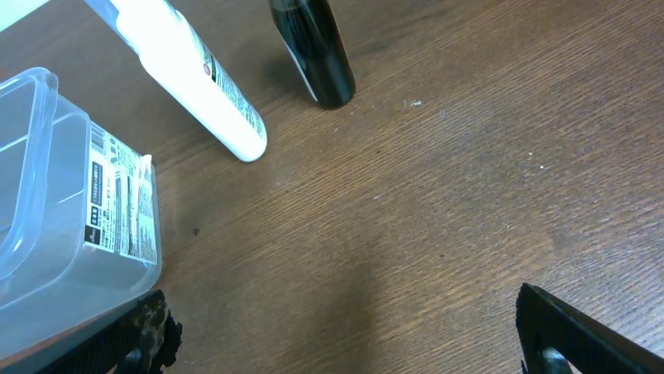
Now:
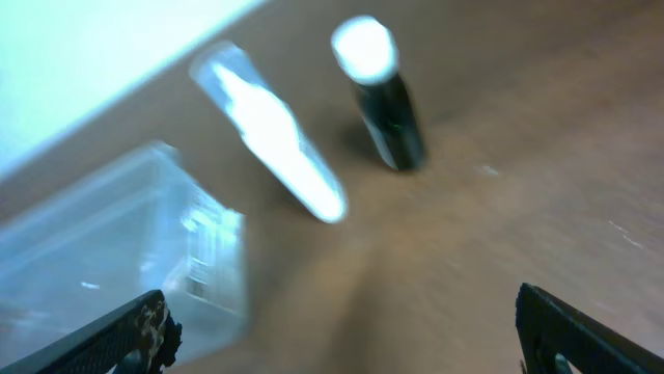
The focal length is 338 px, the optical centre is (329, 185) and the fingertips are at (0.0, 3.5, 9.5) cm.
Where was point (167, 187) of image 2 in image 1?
[51, 120]
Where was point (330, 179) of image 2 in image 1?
[248, 111]
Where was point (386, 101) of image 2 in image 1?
[302, 13]
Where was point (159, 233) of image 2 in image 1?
[43, 175]
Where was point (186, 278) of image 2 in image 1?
[84, 226]
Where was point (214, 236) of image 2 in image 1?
[114, 178]
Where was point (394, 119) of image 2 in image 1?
[313, 39]
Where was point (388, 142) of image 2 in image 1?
[309, 70]
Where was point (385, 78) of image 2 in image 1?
out of view
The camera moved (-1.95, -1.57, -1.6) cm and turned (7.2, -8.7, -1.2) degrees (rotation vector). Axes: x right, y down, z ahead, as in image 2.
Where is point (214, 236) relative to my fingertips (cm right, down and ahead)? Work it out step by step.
Same point in image 1: (114, 178)
Lens distortion: small
With the camera's turn undone = (114, 178) rotated by (-7.2, 8.7, 1.2) degrees = (179, 216)
Parallax in x = 179 − 214 = -35 px
Pixels from centre = 179 − 329 = -150 px
Depth = (focal length × move right − pixels from centre × move ahead) / parallax = (338 × (-1.95) − (-150) × (-1.6)) / (-35) = (-659.1 − 240) / (-35) = -899.1 / (-35) = 25.7 cm
Right of the camera = (x − centre x) × depth / focal length = (214 − 329) × 25.7 / 338 = -8.7 cm
Down from the camera = (y − centre y) × depth / focal length = (236 − 185) × 25.7 / 338 = 3.9 cm
From the fingertips = (right, down, depth) − fingertips = (-8.7, 3.9, 25.7) − (0.0, 3.5, 9.5) = (-8.7, 0.4, 16.2) cm
Would the fingertips close on that exact spot? no
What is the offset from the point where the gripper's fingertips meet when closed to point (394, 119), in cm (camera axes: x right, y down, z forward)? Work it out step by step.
Same point in image 1: (313, 39)
Lens distortion: small
With the camera's turn undone = (313, 39) rotated by (-7.2, 8.7, 1.2) degrees = (367, 87)
Parallax in y = 87 − 119 = -32 px
Pixels from centre = 87 − 185 = -98 px
Depth = (focal length × move down − pixels from centre × move ahead) / parallax = (338 × (-1.57) − (-98) × (-1.6)) / (-32) = (-530.66 − 156.8) / (-32) = -687.46 / (-32) = 21.5 cm
Right of the camera = (x − centre x) × depth / focal length = (394 − 329) × 21.5 / 338 = 4.1 cm
Down from the camera = (y − centre y) × depth / focal length = (119 − 185) × 21.5 / 338 = -4.2 cm
From the fingertips = (right, down, depth) − fingertips = (4.1, -4.2, 21.5) − (0.0, 3.5, 9.5) = (4.1, -7.7, 12.0) cm
Would the fingertips close on that exact spot? no
